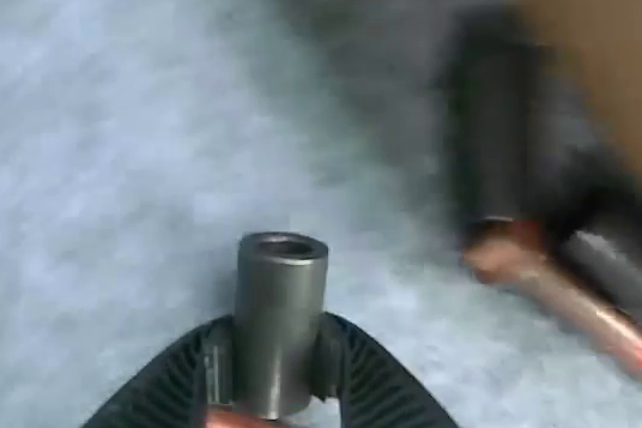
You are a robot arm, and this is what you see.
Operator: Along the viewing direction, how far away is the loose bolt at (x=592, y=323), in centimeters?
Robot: 13.2 cm
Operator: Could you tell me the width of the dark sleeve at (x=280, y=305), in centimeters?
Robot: 1.8 cm
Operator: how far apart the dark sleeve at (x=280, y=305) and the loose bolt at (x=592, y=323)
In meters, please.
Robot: 0.077 m
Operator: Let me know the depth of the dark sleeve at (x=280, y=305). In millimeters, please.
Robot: 108 mm
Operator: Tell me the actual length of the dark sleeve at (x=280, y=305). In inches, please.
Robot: 1.5 in
